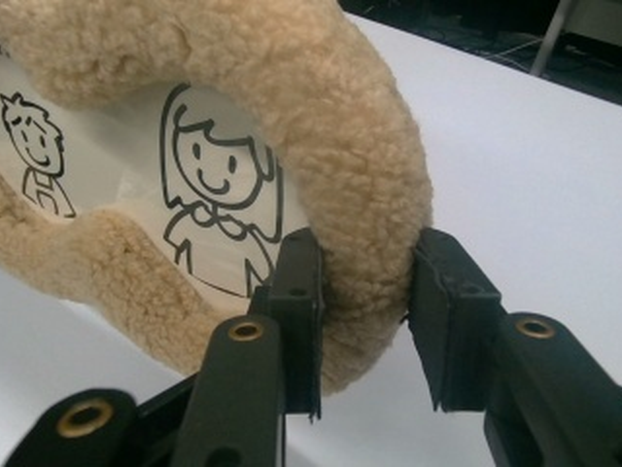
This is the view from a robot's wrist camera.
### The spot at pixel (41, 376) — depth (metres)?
0.196 m

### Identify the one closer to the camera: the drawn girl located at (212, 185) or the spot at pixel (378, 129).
The spot at pixel (378, 129)

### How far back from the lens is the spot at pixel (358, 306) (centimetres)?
9.4 cm

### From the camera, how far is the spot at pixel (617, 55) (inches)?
70.6 in

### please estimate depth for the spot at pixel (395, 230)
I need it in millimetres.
89 mm

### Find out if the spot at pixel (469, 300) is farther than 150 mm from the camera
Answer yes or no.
No

